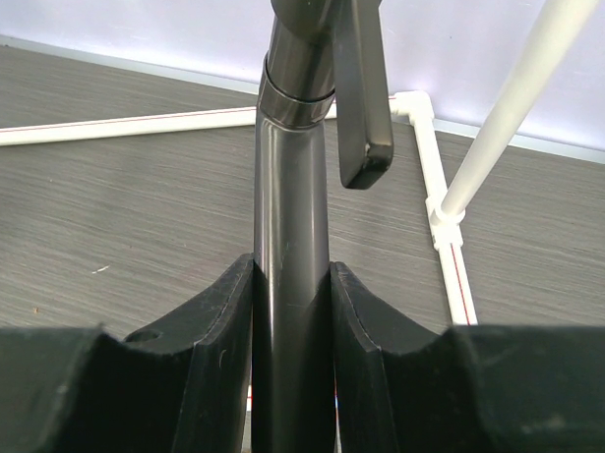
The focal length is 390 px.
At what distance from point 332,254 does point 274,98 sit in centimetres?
36.3

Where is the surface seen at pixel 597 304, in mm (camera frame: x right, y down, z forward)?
(335, 88, 435)

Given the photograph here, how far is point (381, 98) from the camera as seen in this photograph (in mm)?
80

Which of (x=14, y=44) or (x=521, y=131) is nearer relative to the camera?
(x=521, y=131)

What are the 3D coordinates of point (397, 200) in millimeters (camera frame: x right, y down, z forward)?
(125, -34, 506)

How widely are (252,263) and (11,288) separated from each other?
0.50 meters

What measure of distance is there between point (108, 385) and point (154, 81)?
67.4 centimetres

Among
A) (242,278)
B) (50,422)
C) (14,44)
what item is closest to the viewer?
(50,422)

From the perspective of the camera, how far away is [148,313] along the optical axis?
1.514 feet

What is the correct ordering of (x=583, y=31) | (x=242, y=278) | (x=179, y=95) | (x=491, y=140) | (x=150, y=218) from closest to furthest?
1. (x=242, y=278)
2. (x=491, y=140)
3. (x=583, y=31)
4. (x=150, y=218)
5. (x=179, y=95)

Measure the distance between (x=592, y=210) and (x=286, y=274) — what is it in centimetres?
51.7

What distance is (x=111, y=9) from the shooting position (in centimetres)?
58.2

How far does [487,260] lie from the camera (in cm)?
46.4

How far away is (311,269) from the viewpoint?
12.7cm

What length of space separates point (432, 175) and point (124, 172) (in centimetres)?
42.7

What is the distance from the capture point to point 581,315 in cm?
43.1

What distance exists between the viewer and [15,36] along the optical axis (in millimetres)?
705

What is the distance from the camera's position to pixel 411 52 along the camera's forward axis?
497 mm

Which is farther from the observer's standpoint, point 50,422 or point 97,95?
point 97,95

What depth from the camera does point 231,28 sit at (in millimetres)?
547

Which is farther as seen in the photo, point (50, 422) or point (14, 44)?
point (14, 44)

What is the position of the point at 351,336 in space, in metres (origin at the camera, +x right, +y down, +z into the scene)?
(0.012, 0.026, 0.091)

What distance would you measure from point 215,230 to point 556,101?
0.47 meters
